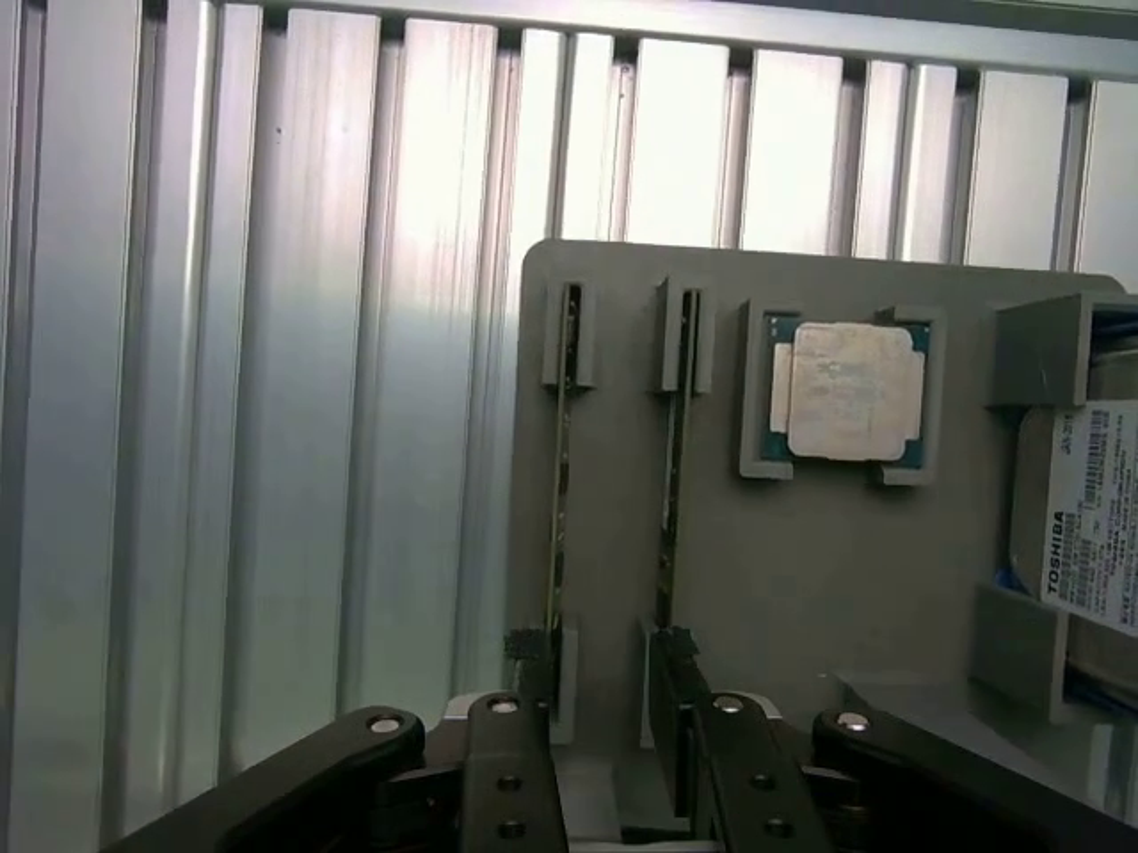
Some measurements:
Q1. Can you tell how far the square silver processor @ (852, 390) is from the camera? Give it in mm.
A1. 221 millimetres, roughly.

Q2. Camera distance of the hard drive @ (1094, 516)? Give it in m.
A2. 0.195 metres, roughly.

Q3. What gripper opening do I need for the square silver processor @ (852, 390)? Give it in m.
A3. About 0.048 metres across.

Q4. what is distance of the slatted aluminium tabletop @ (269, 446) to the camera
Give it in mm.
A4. Approximately 237 millimetres.

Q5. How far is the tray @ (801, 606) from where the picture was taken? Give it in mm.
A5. It's about 235 millimetres away.

